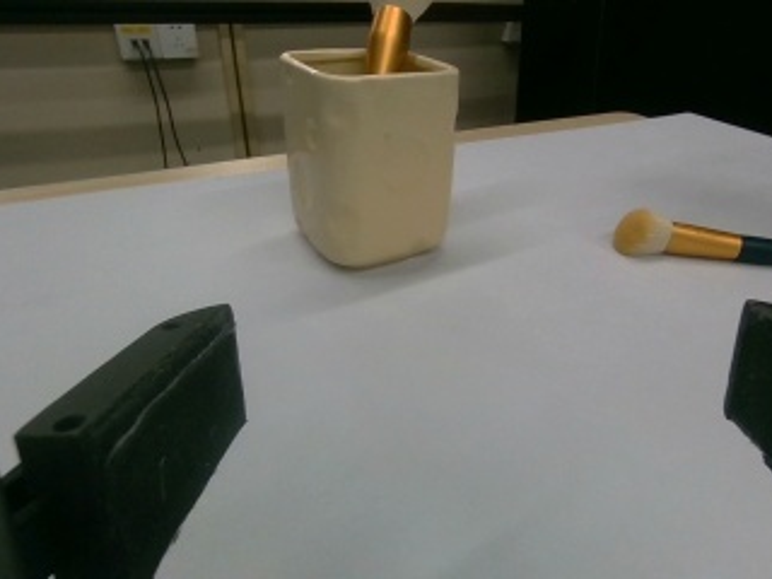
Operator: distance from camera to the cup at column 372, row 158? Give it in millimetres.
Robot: 271
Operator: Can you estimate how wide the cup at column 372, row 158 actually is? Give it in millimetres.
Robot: 95
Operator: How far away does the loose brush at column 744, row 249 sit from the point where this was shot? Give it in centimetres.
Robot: 33.5
